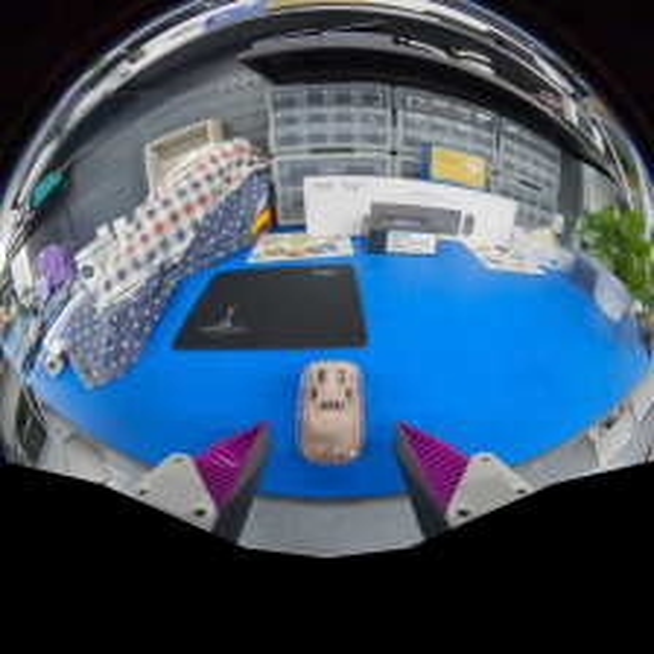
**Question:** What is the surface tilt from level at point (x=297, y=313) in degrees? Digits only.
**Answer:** 0

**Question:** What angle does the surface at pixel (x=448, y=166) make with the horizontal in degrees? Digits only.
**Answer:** 90

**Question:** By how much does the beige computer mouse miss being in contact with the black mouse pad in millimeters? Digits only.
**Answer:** 46

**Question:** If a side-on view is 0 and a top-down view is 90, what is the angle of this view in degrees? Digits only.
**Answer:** 40

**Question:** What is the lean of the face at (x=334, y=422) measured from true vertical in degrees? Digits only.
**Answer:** 86

